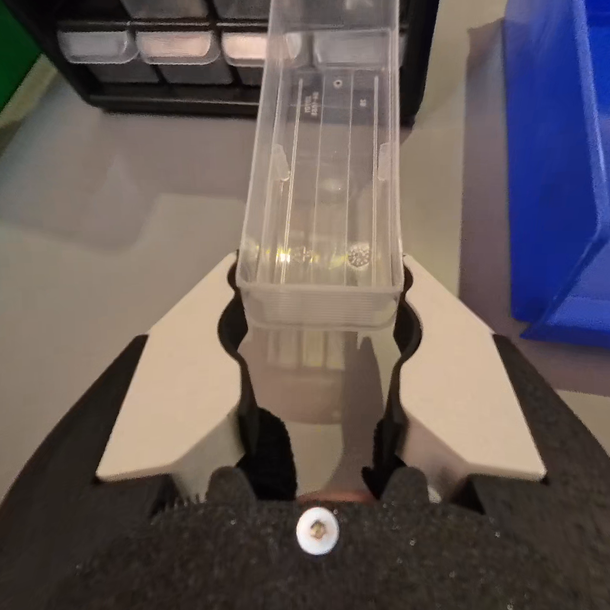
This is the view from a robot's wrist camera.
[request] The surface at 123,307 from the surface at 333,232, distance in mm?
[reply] Roughly 161 mm.
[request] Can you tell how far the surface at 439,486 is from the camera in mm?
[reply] Roughly 68 mm.
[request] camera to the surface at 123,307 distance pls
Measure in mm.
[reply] Roughly 234 mm.
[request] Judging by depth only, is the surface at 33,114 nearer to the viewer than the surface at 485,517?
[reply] Nope.
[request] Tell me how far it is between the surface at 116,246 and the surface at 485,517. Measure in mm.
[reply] Roughly 264 mm.
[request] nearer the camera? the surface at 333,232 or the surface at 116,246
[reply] The surface at 333,232.
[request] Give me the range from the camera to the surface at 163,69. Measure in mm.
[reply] Roughly 255 mm.
